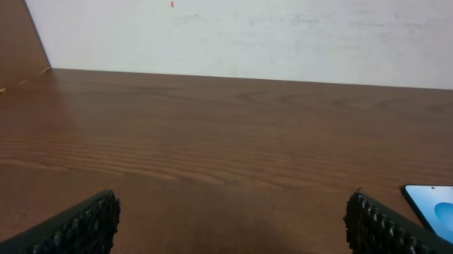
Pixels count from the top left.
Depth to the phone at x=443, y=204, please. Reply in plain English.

Looks like 29.1 centimetres.

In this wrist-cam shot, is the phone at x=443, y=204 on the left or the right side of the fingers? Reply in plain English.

Pretty sure it's right.

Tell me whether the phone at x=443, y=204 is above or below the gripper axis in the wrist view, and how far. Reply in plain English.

Offset is 14.9 centimetres down.

